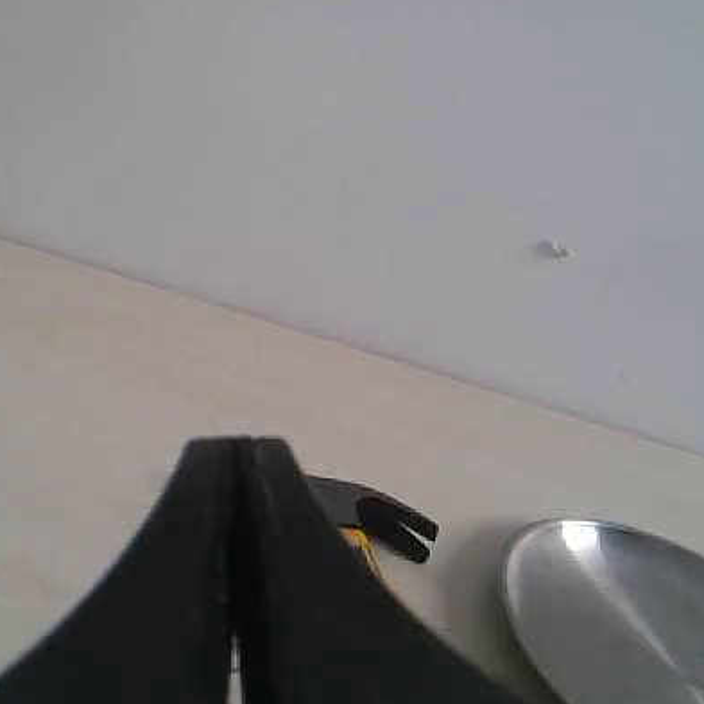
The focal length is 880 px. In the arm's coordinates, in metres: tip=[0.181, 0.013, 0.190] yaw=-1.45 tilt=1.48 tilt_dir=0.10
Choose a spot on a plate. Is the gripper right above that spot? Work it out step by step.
Plate: pixel (640, 631)
Spot straight below the gripper: below the picture
Offset right in the picture: about 0.275 m
Offset up in the picture: about 0.245 m
Picture right, in the arm's axes = (cos(yaw), sin(yaw)) = (cos(-1.45), sin(-1.45)) = (0.121, -0.993)
Picture up, in the arm's axes = (-sin(yaw), cos(yaw)) = (0.993, 0.121)
Move = offset right * picture right + offset up * picture up = 0.275 * (0.121, -0.993) + 0.245 * (0.993, 0.121) = (0.277, -0.243) m
Target = tip + move = (0.181, 0.013) + (0.277, -0.243) = (0.458, -0.230) m
Distance to move = sqrt(0.277^2 + (-0.243)^2) = 0.368 m
Lined up (within 0.02 m)? 0.368 >= 0.02, so no
